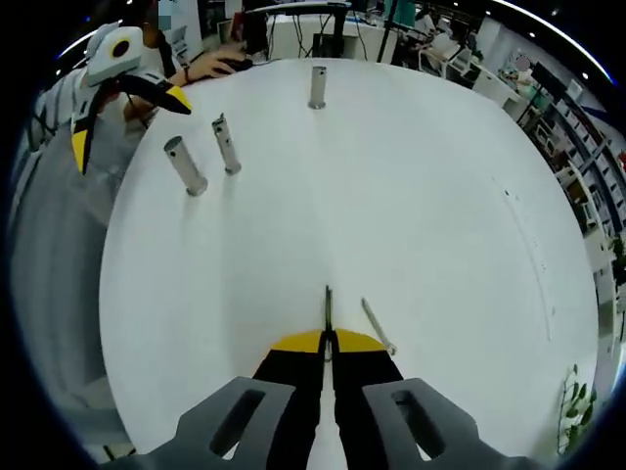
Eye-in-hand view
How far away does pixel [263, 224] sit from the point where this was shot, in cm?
Approx. 17.4 centimeters
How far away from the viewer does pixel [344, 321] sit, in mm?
Approx. 146 millimeters
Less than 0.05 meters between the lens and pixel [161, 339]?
No
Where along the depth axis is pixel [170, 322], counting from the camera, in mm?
Approx. 129 millimeters
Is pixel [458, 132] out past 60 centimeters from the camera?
No
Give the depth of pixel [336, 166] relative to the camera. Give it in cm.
Approx. 20.9 centimeters
